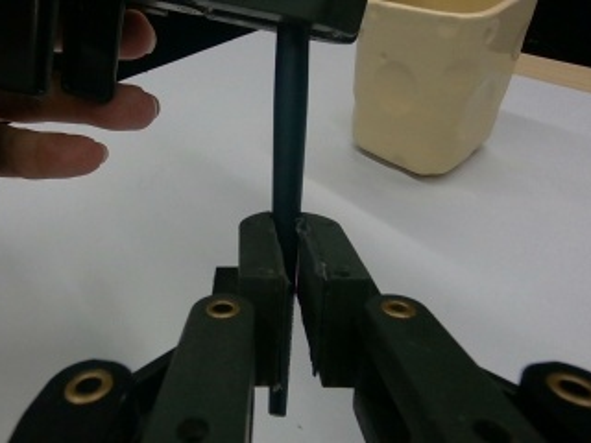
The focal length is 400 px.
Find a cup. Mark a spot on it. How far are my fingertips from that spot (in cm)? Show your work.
Where the fingertips would meet: pixel (282, 244), depth ≈ 11.2 cm
Cup: pixel (436, 45), depth ≈ 21.5 cm
Forward = object depth - fingertip depth = 21.5 - 11.2 = 10.3 cm
Right of the fingertips ≈ 9.2 cm
Down from the fingertips ≈ -10.2 cm
Straight-line distance = √(forward² + right² + down²) = √(10.3² + 9.2² + (-10.2)²) = 17.2 cm
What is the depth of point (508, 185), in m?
0.27
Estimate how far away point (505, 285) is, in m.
0.21
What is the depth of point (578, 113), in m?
0.32
